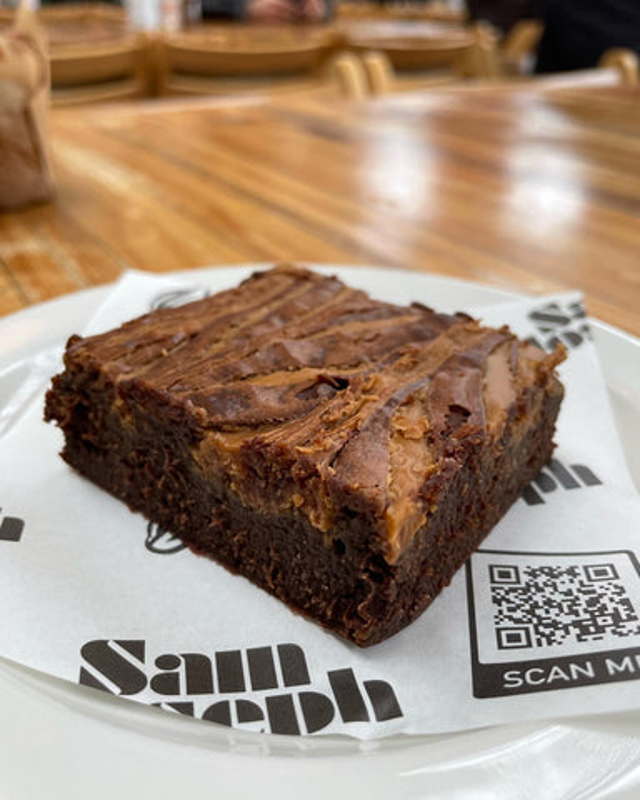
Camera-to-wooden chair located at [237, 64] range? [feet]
Its depth is about 8.9 feet.
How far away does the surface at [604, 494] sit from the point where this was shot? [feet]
About 3.8 feet from the camera.
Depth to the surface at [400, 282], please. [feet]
The surface at [400, 282] sits about 4.3 feet away.
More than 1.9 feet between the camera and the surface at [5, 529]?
yes
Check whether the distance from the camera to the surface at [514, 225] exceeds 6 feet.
no
